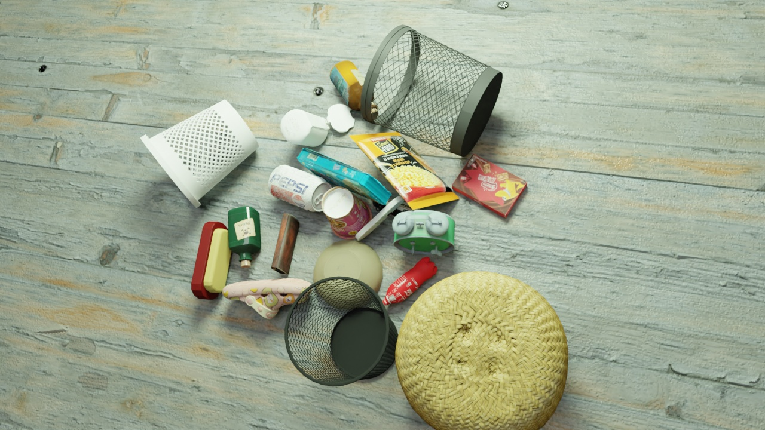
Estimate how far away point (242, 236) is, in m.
1.19
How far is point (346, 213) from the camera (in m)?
1.12
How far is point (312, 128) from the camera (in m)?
1.22
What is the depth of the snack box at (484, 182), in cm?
116.4
